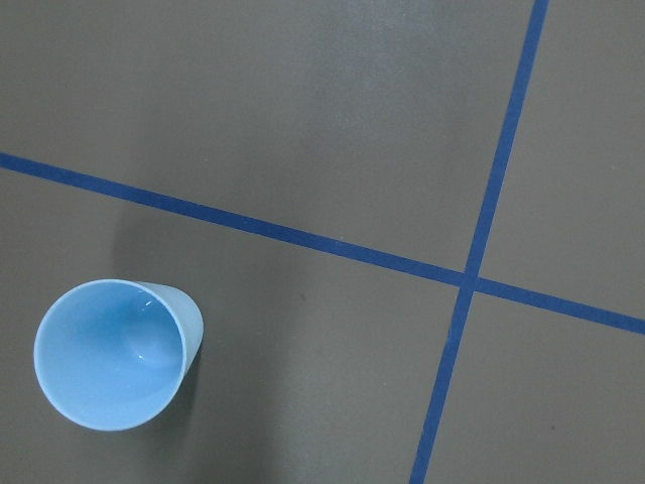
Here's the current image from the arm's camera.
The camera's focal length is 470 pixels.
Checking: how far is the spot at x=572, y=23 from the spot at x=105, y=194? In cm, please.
34.4 cm.
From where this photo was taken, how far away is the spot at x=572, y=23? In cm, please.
32.2 cm.
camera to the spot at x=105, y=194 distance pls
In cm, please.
31.6 cm.
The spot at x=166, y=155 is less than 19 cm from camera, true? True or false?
False.
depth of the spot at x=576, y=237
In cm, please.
32.4 cm.
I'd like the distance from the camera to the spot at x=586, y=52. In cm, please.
32.3 cm.
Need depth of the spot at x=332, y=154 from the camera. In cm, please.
32.0 cm.
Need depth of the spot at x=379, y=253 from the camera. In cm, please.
32.1 cm.
